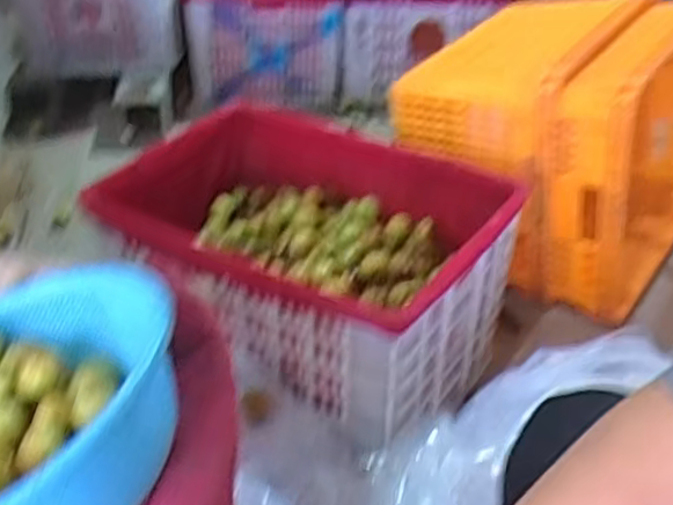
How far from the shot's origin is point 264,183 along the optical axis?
3.956ft

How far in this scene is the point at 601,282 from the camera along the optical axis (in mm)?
1189

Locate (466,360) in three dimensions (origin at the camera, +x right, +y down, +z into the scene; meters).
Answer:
(0.173, 0.145, 1.049)

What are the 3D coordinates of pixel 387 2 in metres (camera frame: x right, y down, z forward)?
(0.122, -0.598, 1.876)

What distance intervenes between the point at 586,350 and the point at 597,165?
0.337 meters

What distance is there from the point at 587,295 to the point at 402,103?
0.419 metres

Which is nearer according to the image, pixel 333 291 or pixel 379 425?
pixel 379 425

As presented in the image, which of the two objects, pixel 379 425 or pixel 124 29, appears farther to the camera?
pixel 124 29

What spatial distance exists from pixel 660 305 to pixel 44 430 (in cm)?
121.7

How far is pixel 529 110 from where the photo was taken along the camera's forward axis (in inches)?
45.24

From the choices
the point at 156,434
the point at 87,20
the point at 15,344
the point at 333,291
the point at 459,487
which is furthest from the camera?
the point at 87,20

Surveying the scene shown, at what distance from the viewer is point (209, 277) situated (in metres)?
0.944

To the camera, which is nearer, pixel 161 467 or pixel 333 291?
pixel 161 467

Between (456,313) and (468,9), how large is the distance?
112.3cm

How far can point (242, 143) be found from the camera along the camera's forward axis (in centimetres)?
115.0

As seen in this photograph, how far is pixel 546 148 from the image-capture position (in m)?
1.112

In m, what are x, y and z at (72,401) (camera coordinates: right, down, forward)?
(-0.193, 0.109, 0.568)

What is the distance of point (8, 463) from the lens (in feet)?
1.745

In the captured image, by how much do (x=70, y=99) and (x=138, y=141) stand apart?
189 millimetres

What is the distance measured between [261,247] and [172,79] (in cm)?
82.5

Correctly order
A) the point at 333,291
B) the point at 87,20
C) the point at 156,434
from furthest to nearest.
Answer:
1. the point at 87,20
2. the point at 333,291
3. the point at 156,434

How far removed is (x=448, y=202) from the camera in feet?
3.718

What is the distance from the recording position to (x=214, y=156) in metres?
1.127
